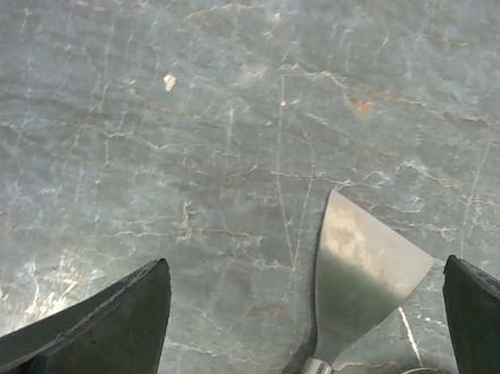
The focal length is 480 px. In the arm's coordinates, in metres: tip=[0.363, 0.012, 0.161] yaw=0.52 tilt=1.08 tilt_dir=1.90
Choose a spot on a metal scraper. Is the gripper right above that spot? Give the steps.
Metal scraper: at (359, 259)
Spot straight below the gripper: (226, 284)
Offset right in the image ≈ 0.086 m
Offset up in the image ≈ 0.015 m
Image right, in the arm's axes = (cos(yaw), sin(yaw)) = (cos(0.52), sin(0.52)) = (0.868, 0.497)
Image up, in the arm's axes = (-sin(yaw), cos(yaw)) = (-0.497, 0.868)
Move = offset right × image right + offset up × image up = 0.086 × (0.868, 0.497) + 0.015 × (-0.497, 0.868) = (0.067, 0.056) m
New position = tip + move = (0.363, 0.012) + (0.067, 0.056) = (0.430, 0.068) m
Length of the move = √(0.067² + 0.056²) = 0.087 m
Lined up (within 0.02 m)? 0.087 ≥ 0.02, so no
